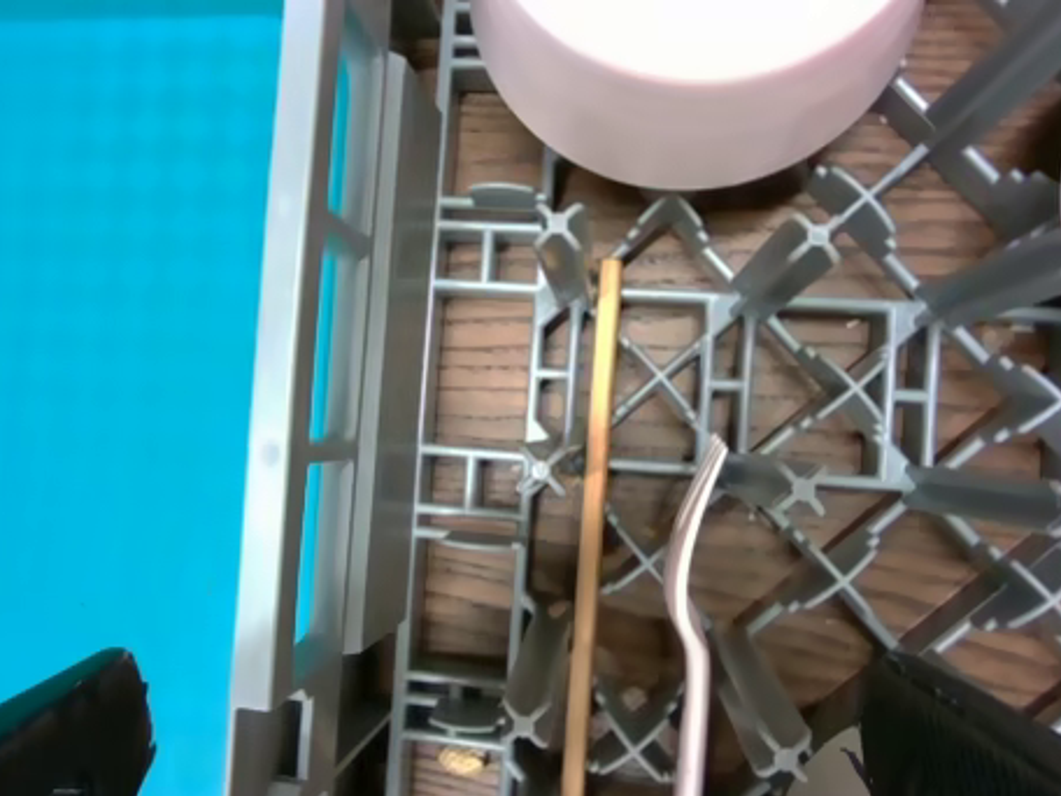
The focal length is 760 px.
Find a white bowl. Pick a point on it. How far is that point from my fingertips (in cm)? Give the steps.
Where the fingertips would meet: at (501, 692), depth ~ 9.5 cm
White bowl: at (696, 82), depth ~ 15.7 cm
Ahead = object depth - fingertip depth = 15.7 - 9.5 = 6.2 cm
Right of the fingertips ~ 4.1 cm
Down from the fingertips ~ -10.4 cm
Distance = sqrt(ahead**2 + right**2 + down**2) = sqrt(6.2**2 + 4.1**2 + (-10.4)**2) = 12.8 cm
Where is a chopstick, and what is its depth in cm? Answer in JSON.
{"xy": [589, 536], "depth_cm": 22.1}
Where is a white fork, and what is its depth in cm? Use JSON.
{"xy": [692, 629], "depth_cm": 19.1}
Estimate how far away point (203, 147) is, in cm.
27.1
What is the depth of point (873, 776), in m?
0.092
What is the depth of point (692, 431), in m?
0.239
